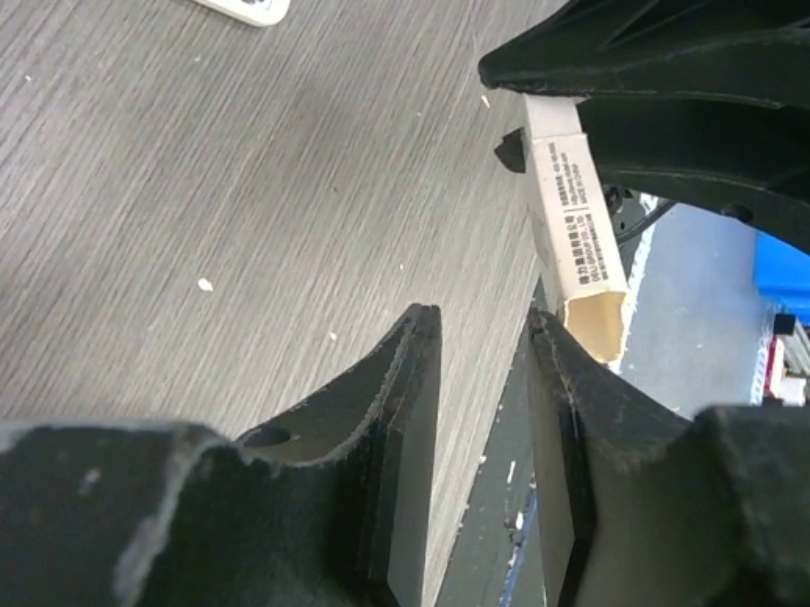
Question: Compute the lateral displacement of the tiny whitish staple box at (x=585, y=287) from the center of the fingertips. (in inches)
Answer: My estimate is 0.9 inches right.

